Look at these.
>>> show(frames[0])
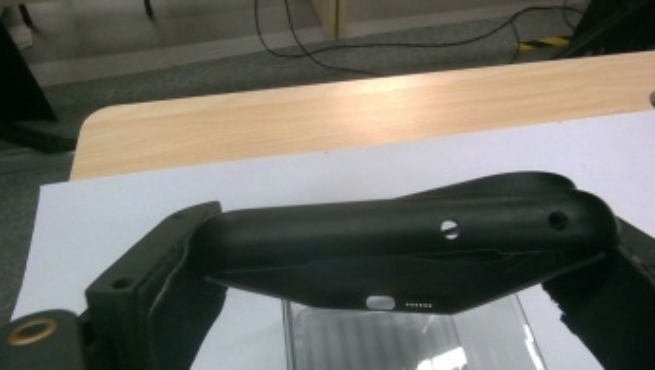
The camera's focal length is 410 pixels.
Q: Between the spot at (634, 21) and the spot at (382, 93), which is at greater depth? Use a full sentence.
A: Ranking the spot at (634, 21) and the spot at (382, 93) by depth, the farther comes out as the spot at (634, 21).
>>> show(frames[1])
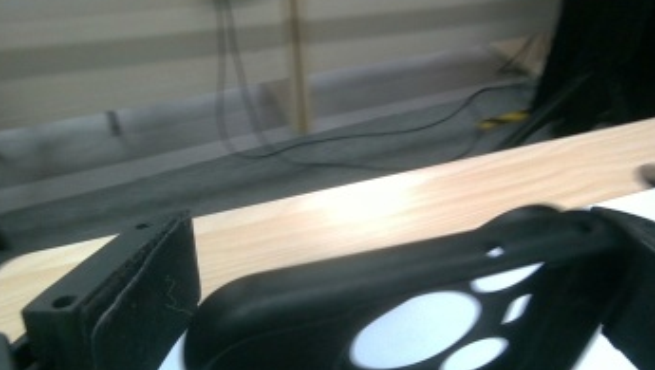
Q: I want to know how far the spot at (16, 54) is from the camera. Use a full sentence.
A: In this image, the depth of the spot at (16, 54) is roughly 1080 mm.
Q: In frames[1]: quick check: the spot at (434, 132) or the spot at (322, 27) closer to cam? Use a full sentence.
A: Of the spot at (434, 132) and the spot at (322, 27), the lower depth value goes to the spot at (322, 27).
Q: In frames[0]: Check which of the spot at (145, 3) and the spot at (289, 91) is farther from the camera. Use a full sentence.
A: Comparing the spot at (145, 3) with the spot at (289, 91), the object at greater depth is the spot at (145, 3).
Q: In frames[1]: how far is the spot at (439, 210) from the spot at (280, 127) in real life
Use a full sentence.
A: The vector from the spot at (280, 127) to the spot at (439, 210) has a length of 1369 mm.
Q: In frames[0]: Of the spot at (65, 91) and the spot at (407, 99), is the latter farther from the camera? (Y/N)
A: N.
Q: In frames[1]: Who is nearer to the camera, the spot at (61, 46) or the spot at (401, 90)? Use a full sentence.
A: Checking the spot at (61, 46) against the spot at (401, 90), the one with less depth is the spot at (61, 46).
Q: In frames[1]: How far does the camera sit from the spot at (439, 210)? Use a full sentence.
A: By my estimate, the spot at (439, 210) is 334 mm from the camera.
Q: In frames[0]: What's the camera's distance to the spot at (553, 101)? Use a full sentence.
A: The depth of the spot at (553, 101) is 386 mm.
